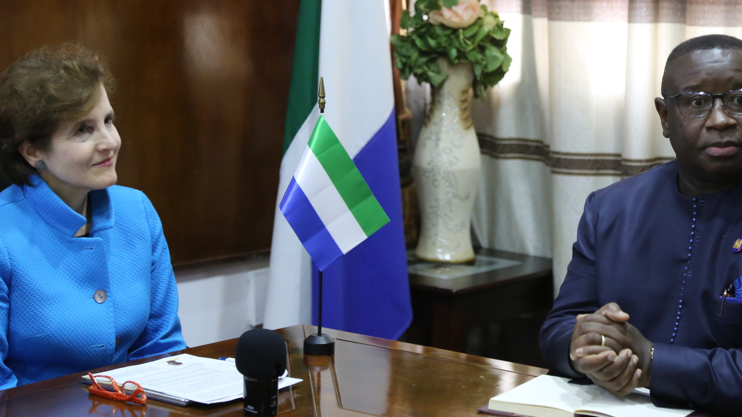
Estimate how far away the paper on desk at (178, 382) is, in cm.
152.2
